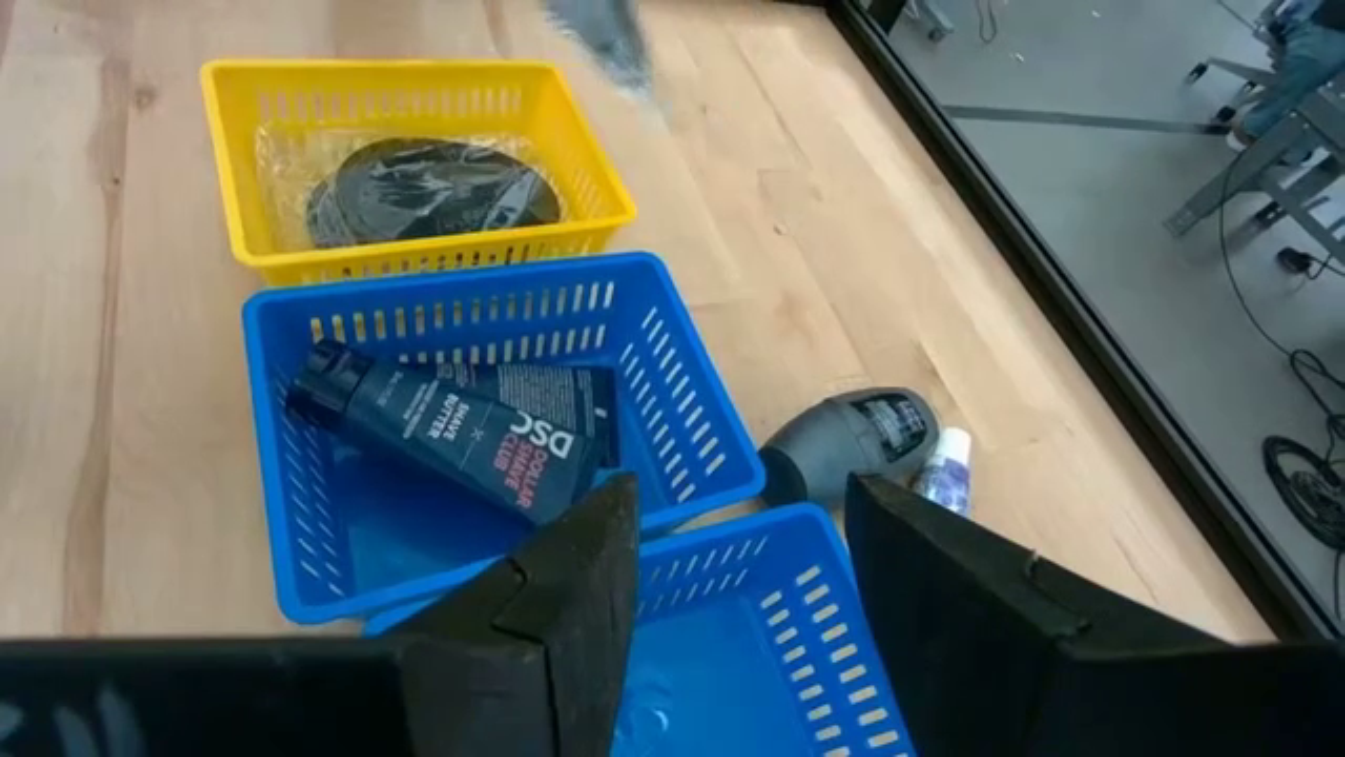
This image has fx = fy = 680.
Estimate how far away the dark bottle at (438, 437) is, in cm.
22.4
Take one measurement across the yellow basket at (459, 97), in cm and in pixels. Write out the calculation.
Actual size ≈ 15.0 cm
Edge pixels: (219, 176), (594, 140)
Size in pixels = √((594 - 219)² + (176 - 140)²) = 377 px
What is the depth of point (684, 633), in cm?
25.7
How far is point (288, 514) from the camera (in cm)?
18.9
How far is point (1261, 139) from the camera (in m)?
2.115
